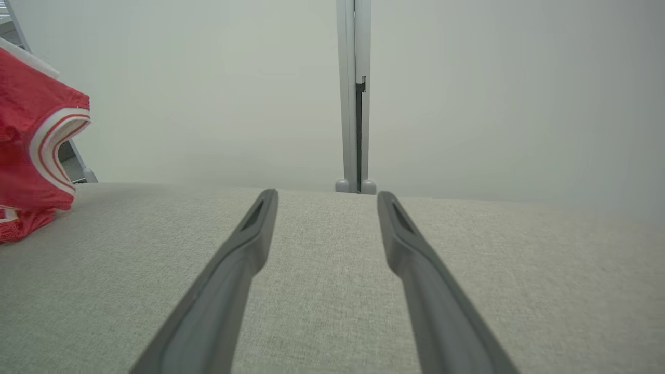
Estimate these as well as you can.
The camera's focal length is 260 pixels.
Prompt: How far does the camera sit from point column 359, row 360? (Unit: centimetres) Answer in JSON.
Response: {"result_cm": 17.1}

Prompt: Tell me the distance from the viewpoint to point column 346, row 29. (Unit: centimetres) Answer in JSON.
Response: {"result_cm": 52.8}

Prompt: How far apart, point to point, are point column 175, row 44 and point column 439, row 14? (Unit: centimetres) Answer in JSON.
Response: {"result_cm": 61.5}

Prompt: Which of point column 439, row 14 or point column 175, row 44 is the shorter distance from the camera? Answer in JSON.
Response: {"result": "point column 439, row 14"}

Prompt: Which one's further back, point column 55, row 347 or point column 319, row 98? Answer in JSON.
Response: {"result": "point column 319, row 98"}

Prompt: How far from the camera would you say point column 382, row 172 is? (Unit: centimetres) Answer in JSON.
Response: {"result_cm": 66.0}

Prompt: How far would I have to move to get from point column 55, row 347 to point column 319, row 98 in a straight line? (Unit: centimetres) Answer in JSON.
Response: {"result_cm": 57.0}

